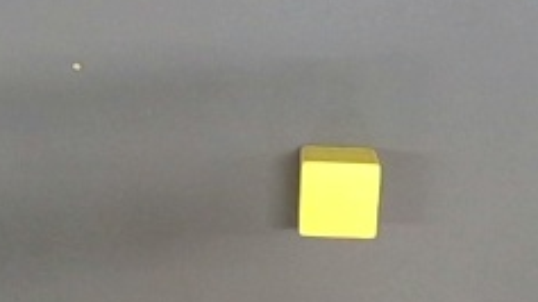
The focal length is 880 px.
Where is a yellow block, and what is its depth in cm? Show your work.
Pixel: (337, 175)
Edge pixels: (340, 148), (340, 237)
Size in pixels = 237 - 148 = 89 px
Actual size ≈ 5.6 cm
Depth = focal length * actual size / size in pixels = 880 * 5.6 / 89 = 55.4 cm
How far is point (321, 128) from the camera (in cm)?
58.9
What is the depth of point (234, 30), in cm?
57.7
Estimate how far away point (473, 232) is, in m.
0.600
